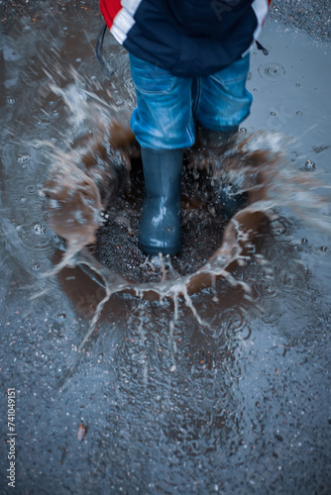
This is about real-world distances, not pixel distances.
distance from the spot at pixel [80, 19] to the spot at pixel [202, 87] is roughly two feet
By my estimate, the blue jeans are four feet from the camera.
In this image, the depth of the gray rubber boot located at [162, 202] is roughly four feet.
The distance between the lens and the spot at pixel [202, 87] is four feet.
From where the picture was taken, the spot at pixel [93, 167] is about four feet away.
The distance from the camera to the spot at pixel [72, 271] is four feet.
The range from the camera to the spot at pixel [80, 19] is five feet.
